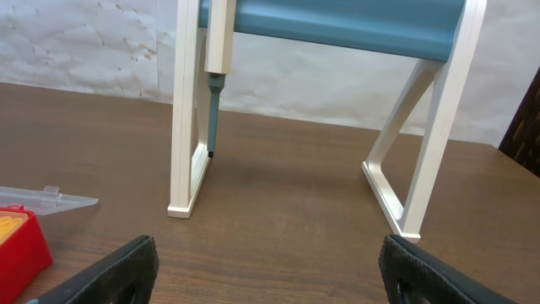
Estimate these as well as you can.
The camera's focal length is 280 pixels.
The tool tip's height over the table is 6.8 in.
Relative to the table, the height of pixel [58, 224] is 0.0 in.
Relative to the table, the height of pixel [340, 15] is 9.1 in.
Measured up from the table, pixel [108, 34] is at 4.9 in.
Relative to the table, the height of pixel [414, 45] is 8.5 in.
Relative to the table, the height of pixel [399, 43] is 8.5 in.
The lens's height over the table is 9.8 in.
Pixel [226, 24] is 8.4 in above the table.
